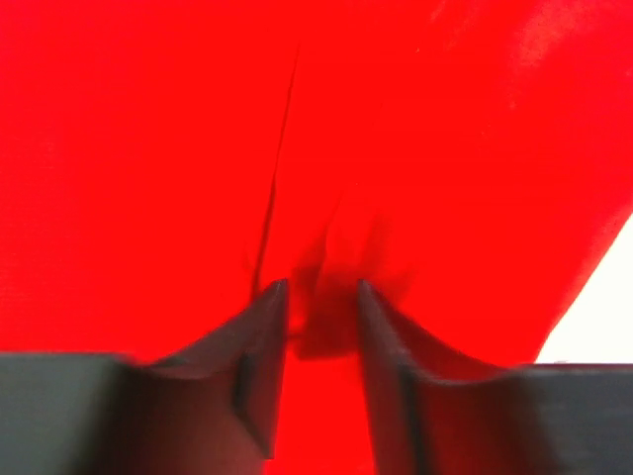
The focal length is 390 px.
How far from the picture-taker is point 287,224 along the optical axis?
0.436ft

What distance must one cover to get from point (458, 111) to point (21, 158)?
0.15 meters

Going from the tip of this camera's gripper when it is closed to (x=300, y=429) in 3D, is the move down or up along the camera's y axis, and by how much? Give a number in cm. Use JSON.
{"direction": "down", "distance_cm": 6.4}

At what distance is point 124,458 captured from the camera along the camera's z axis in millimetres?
36

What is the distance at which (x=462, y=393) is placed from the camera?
4.2 cm

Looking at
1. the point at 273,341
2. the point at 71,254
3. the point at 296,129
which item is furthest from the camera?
the point at 71,254

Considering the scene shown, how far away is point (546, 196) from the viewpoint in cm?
12.8

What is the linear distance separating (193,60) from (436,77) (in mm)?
74

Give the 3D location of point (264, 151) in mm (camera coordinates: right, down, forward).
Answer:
(-20, -30, 128)

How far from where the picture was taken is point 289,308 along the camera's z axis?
0.15 m

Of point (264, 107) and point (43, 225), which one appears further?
point (43, 225)

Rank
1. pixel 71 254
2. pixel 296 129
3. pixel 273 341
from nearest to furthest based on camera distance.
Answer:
pixel 273 341, pixel 296 129, pixel 71 254

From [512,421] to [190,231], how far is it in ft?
0.41

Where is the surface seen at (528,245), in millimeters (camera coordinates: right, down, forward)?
(70, 1, 133)

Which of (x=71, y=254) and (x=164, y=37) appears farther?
(x=71, y=254)

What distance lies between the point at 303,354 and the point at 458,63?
0.12 m

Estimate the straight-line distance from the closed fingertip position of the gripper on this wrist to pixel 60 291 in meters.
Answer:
0.10

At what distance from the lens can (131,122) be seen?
12.6cm

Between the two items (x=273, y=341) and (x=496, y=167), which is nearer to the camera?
(x=273, y=341)

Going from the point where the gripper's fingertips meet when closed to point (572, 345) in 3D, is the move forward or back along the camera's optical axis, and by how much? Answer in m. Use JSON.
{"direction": "forward", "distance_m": 0.023}

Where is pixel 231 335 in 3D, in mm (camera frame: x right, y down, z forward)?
(-22, 22, 91)

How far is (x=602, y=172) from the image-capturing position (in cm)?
12.8

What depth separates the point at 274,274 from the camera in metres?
0.14

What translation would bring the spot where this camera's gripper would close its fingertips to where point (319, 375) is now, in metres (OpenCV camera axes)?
(0.000, 0.037, 0.012)

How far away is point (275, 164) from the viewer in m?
0.13

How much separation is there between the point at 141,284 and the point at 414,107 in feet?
0.39

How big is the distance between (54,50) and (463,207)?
139 millimetres
